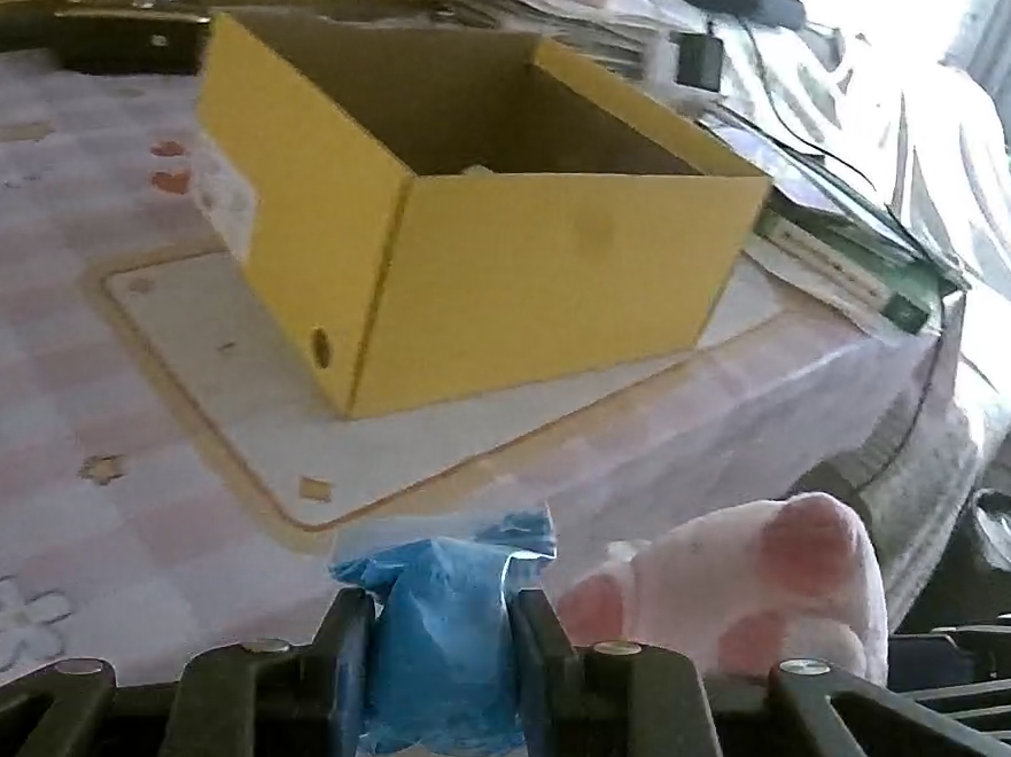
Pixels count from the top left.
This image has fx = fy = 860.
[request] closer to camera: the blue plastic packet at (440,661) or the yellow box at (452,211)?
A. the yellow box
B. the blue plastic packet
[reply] B. the blue plastic packet
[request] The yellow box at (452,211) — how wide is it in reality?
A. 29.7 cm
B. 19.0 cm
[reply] A. 29.7 cm
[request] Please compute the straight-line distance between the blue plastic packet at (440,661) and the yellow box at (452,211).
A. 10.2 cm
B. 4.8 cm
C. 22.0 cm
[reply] C. 22.0 cm
